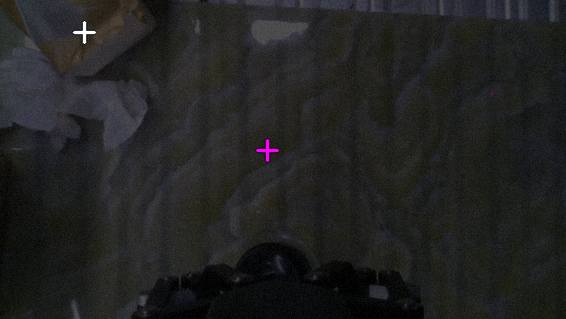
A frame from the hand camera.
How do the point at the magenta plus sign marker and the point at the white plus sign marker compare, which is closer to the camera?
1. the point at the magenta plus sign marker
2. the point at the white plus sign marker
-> 2
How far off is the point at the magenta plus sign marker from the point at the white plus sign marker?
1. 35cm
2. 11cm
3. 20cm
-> 3
